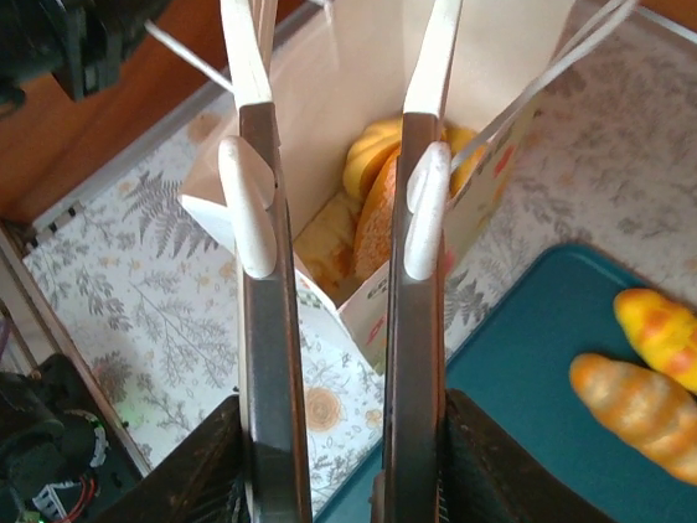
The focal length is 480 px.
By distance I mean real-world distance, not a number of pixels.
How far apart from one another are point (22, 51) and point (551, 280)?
1.421ft

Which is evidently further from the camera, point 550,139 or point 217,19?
point 217,19

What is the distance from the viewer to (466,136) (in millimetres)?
401

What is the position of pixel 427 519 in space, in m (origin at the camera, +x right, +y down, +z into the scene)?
(0.013, 0.041, 0.078)

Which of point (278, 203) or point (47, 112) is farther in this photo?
point (47, 112)

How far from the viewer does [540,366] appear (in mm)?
434

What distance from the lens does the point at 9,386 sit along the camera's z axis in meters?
0.374

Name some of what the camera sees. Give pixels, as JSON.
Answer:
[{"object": "white cord handle", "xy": [191, 53]}]

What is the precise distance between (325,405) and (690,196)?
40.4cm

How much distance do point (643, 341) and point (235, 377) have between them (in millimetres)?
369

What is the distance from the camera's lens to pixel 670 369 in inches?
15.44

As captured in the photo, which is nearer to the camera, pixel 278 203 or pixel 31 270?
pixel 278 203

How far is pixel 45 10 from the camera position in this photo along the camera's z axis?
0.679ft

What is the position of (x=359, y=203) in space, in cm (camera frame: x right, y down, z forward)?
(0.9, -5.2, 43.4)

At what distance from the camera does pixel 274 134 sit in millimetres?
90

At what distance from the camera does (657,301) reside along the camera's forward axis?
41.1 centimetres

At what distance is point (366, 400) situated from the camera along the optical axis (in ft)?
1.483

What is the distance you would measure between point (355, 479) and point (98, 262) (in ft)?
1.223
